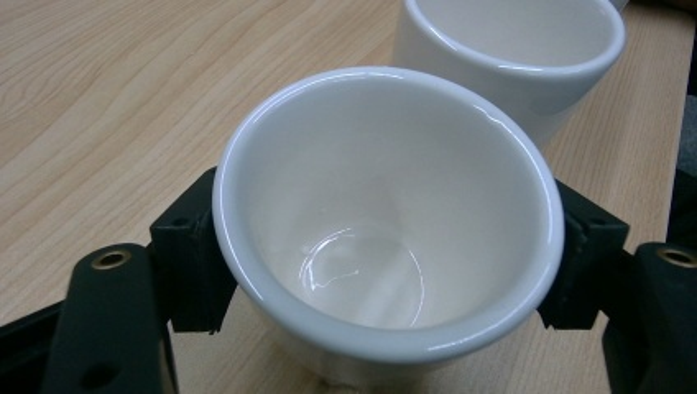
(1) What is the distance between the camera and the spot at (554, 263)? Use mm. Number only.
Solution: 71
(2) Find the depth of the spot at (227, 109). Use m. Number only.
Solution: 0.169
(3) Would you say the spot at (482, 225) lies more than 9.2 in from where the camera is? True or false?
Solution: false
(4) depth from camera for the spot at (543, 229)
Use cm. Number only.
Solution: 7.5
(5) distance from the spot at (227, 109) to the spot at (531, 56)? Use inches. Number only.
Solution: 5.1
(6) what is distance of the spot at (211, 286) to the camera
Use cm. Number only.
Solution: 7.7
